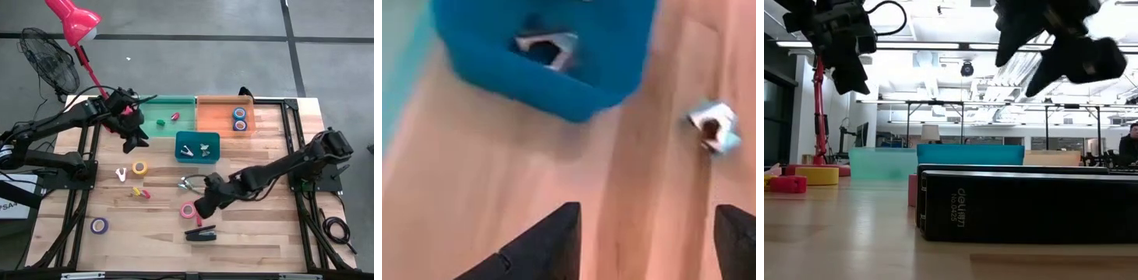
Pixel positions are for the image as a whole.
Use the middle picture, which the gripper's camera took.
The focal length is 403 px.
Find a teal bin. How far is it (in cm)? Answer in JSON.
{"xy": [544, 25], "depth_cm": 31.4}
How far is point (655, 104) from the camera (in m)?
0.333
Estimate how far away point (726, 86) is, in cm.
36.9
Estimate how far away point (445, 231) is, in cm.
24.7
